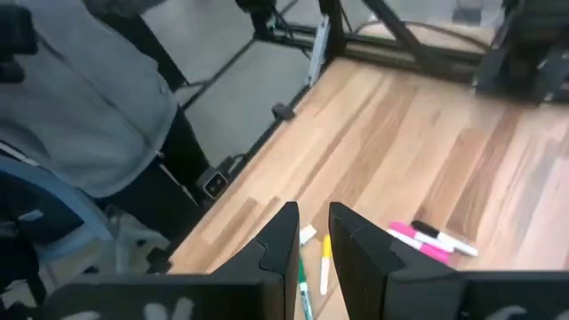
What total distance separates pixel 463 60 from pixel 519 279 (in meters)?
0.650

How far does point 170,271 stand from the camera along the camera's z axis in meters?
0.505

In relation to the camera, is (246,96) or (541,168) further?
(246,96)

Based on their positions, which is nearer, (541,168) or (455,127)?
(541,168)

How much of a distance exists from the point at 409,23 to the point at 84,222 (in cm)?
119.0

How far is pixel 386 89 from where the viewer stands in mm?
598

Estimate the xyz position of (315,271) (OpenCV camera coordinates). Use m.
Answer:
(0.045, 0.167, 0.437)

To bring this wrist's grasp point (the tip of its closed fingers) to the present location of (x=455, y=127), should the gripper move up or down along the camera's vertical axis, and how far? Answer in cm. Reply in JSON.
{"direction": "up", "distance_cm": 7.7}

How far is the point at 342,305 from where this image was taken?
40.1 cm

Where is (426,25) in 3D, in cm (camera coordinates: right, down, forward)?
(32.5, -31.4, 66.3)

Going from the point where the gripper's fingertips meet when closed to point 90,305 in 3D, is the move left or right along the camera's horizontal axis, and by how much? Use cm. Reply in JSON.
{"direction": "left", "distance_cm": 3.6}

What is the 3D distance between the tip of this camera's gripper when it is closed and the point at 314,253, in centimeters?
36.7

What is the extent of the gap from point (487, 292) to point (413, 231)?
0.426 meters

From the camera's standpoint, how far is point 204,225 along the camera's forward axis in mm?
538

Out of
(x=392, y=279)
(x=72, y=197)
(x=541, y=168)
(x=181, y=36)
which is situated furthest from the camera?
(x=181, y=36)

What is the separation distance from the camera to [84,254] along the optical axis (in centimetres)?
118.6

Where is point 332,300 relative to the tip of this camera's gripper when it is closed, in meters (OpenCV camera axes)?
(0.055, 0.178, 0.299)

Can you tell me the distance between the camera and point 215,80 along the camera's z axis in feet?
7.256

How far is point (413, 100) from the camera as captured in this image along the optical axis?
1.843ft

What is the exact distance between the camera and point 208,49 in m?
2.451

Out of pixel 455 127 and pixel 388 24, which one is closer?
pixel 455 127

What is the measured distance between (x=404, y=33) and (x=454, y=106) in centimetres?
16.6

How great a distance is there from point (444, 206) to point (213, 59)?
2.262m

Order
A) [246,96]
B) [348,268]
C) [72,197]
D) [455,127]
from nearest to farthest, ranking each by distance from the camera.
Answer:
[348,268] → [455,127] → [72,197] → [246,96]

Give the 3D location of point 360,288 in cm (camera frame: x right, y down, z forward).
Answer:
(1.9, 3.3, 7.4)

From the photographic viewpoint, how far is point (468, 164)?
0.462m

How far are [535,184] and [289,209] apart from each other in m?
0.483
